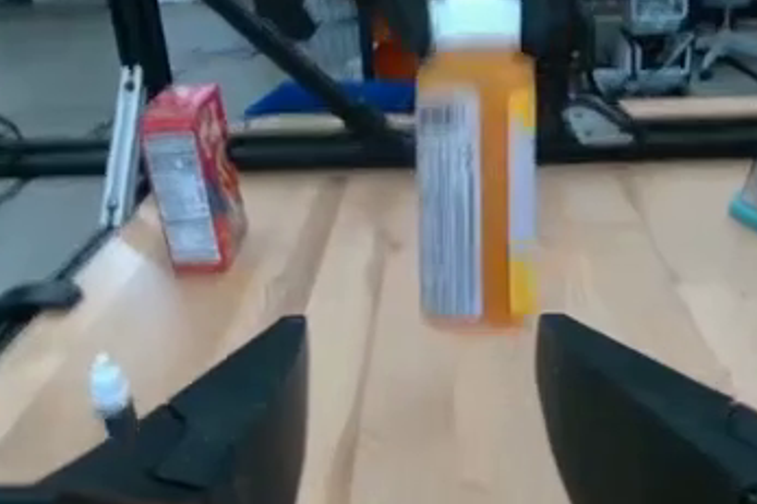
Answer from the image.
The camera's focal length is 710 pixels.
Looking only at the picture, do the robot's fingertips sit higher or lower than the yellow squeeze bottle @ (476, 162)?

lower

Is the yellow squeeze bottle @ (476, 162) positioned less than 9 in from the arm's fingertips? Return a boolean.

true

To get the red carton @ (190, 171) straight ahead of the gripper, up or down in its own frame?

down

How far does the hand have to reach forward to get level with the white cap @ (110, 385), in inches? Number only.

7.7

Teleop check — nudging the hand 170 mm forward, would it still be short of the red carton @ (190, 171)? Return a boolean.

true

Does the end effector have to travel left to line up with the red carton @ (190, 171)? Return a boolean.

true

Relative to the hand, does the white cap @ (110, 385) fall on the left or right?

left

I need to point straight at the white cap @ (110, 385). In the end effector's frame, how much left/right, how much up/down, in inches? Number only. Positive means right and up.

[-5.1, -5.5]

